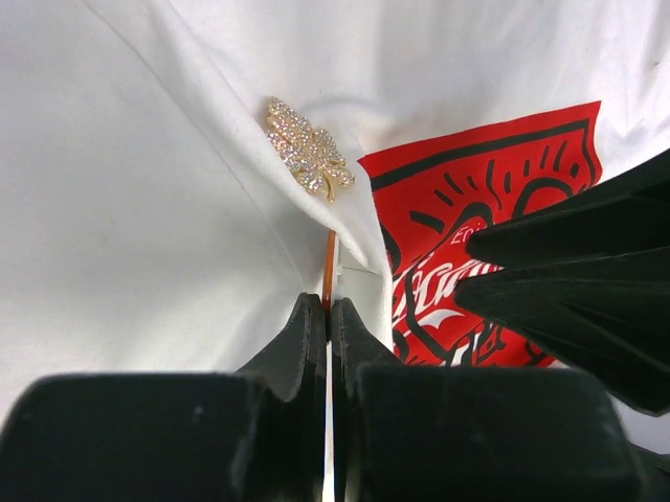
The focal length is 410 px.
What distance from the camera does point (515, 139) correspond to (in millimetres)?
256

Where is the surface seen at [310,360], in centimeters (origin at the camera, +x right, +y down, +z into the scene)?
(-0.5, 2.3, 8.7)

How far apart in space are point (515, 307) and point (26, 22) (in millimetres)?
178

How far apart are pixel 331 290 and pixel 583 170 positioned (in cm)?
26.9

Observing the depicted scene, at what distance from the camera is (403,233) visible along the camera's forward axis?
193 mm

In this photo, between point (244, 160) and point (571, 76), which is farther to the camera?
point (571, 76)

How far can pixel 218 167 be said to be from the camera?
152 mm

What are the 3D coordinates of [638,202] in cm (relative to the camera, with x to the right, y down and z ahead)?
(10.3, -1.7, 13.8)

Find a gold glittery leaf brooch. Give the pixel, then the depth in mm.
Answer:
(307,159), 155 mm

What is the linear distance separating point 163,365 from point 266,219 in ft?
0.240

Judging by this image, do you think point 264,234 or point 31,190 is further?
point 264,234

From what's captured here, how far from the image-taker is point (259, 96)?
0.500 ft

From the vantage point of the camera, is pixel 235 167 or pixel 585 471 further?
pixel 235 167

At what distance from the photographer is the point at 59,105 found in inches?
4.68

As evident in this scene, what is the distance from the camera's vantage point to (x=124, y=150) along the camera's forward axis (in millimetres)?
132

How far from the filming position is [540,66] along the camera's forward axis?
0.798 ft

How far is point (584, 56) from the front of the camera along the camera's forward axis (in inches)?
10.46

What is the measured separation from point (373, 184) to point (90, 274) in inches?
4.67
